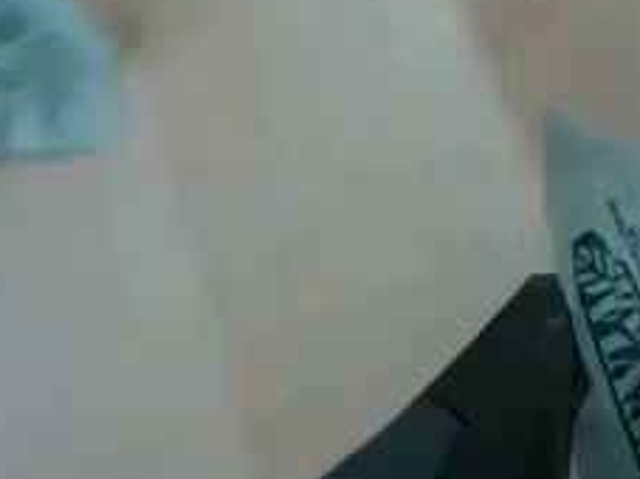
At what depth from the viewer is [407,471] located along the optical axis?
64 mm

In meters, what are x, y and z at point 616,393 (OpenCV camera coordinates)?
(0.032, 0.017, 0.098)

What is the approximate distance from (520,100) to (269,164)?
1.41 inches

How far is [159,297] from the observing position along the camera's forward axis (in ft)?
0.43

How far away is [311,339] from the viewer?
123 millimetres

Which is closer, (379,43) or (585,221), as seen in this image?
(585,221)

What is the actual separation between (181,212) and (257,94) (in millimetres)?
19

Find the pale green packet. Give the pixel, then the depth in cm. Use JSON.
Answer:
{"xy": [627, 381], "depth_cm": 9.8}

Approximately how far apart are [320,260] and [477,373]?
1.92 inches

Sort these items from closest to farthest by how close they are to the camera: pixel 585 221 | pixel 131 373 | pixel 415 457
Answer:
pixel 415 457 < pixel 585 221 < pixel 131 373

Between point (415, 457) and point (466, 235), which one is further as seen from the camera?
point (466, 235)

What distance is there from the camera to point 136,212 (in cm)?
13.4

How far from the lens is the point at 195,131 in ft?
0.44

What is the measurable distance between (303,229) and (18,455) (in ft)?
0.15

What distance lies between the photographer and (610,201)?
0.355 feet

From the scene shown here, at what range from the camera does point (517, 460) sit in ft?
0.21

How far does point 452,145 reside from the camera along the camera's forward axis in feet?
0.41

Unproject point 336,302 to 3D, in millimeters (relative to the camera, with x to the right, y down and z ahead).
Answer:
(3, 8, 123)
